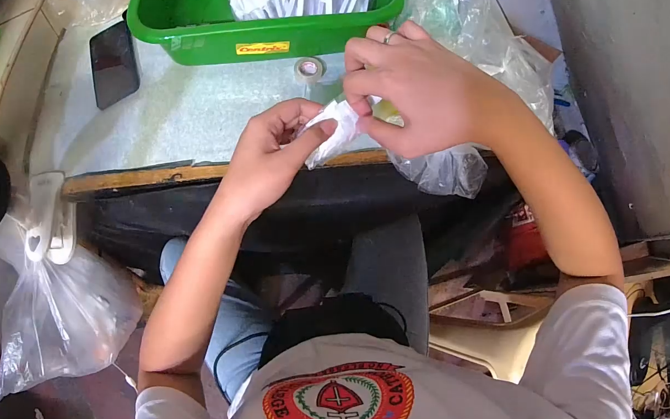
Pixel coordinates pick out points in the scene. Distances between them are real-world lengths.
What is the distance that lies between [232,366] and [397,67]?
1.797 ft

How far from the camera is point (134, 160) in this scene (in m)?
0.413

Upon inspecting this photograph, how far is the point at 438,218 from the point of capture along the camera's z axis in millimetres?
853

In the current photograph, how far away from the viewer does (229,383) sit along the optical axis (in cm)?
53.9

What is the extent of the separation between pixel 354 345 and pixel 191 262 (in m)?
0.242

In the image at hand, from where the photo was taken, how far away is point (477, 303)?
1.152 m

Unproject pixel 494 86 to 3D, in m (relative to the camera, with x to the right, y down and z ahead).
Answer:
(0.117, -0.090, 0.219)

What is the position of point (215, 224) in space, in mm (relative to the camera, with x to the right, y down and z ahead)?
(-103, 13, 279)

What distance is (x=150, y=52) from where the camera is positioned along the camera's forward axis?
451 millimetres

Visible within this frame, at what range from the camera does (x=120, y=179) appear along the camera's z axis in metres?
0.410

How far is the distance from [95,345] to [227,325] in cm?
27.0

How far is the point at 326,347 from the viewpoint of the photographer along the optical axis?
41.8cm

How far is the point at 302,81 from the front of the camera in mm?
460

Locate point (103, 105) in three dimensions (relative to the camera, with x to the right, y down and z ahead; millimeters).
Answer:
(-363, -153, 418)

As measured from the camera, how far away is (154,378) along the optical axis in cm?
30.5
